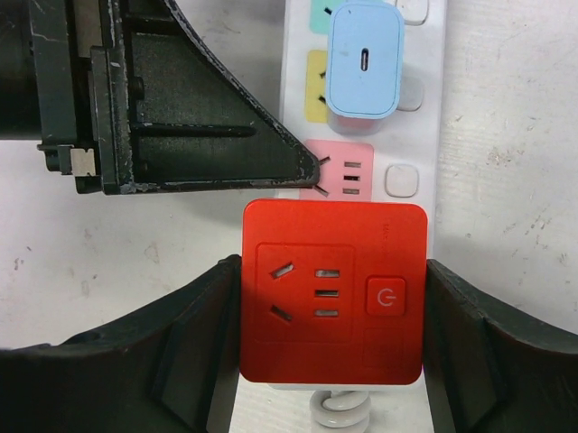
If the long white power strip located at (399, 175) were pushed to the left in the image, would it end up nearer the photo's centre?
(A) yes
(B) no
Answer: A
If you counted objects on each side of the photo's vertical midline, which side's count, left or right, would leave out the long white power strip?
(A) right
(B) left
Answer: B
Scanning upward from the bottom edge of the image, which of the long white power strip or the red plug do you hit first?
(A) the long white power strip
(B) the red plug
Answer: B
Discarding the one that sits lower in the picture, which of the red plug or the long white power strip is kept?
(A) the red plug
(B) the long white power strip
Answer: B
